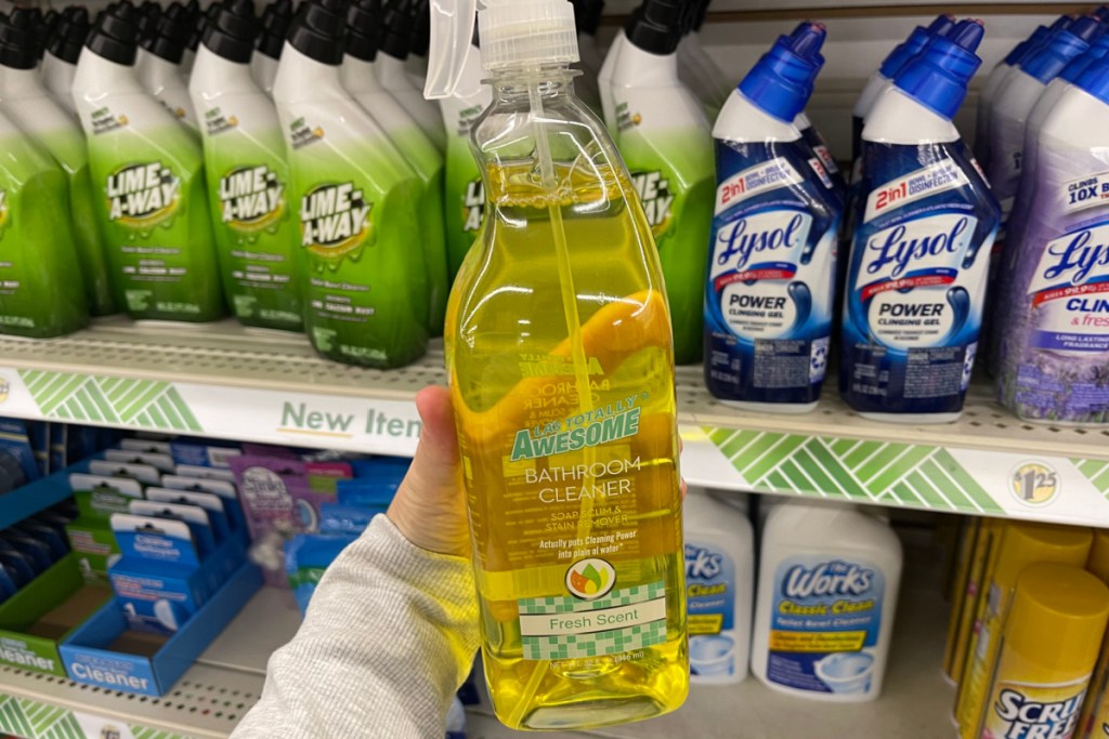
How far off is the blue bottle cap at (943,68) from the blue lysol bottle at (920,243), in cm? Answer in a sentence.
The blue bottle cap at (943,68) lies at a distance from the blue lysol bottle at (920,243) of about 9.1 centimeters.

How far off is the spot at pixel (400,356) from the yellow liquid in bottle at (571,450), in cm? Answer in a sentence.
The spot at pixel (400,356) lies at a distance from the yellow liquid in bottle at (571,450) of about 27.8 centimeters.

How far off is the spot at pixel (550,622) from the spot at pixel (795,399), in cm? Answer in a sentence.
The spot at pixel (550,622) lies at a distance from the spot at pixel (795,399) of about 21.8 centimeters.

Give me the range from the camera to the yellow liquid in bottle at (571,450). Report lengths in cm. Answer in a sentence.
The scene depth at the yellow liquid in bottle at (571,450) is 50.9 centimeters.

depth from camera for the blue lysol bottle at (920,243)
Report lengths in cm. Answer in a sentence.
Measured from the camera, the blue lysol bottle at (920,243) is 61.9 centimeters away.

Estimate the distance from the camera to the blue bottle cap at (943,68). Report lengths in cm. Answer in a sentence.
The camera's distance to the blue bottle cap at (943,68) comes out to 59.2 centimeters.

